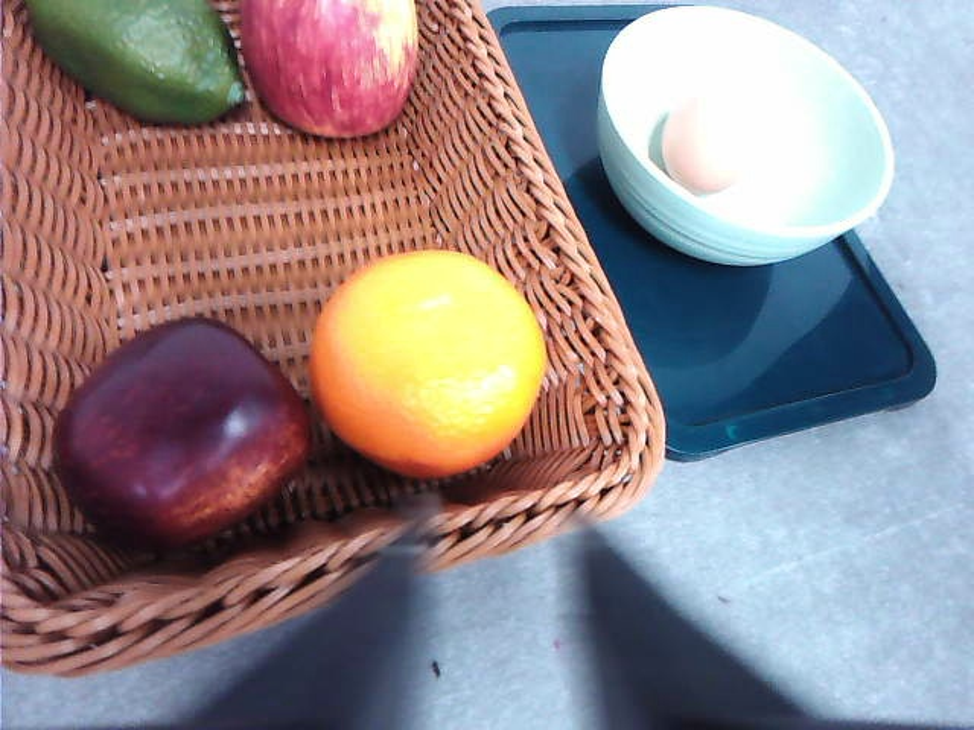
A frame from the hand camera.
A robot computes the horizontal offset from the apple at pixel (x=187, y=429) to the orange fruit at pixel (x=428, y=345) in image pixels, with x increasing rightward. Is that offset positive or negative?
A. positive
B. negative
A
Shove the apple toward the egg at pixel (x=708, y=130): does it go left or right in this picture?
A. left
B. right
B
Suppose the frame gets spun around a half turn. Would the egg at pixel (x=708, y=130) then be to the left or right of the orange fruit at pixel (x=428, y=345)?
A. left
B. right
A
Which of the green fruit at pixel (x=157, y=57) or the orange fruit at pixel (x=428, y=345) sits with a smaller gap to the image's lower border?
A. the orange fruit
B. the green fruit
A
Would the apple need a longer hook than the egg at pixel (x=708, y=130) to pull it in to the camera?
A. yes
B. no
B
